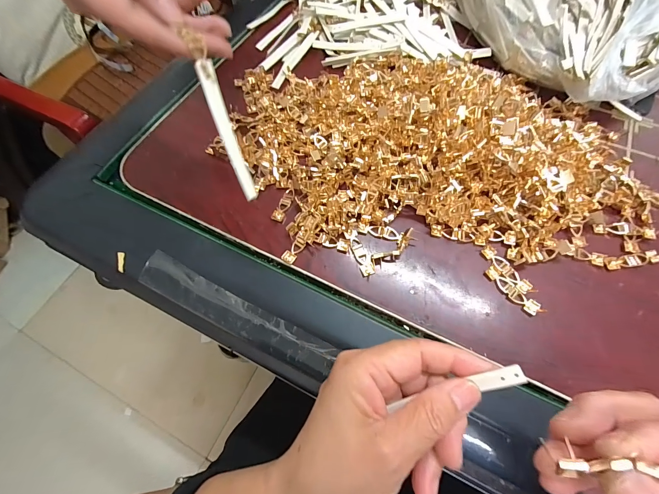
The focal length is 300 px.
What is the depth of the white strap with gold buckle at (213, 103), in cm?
21.5
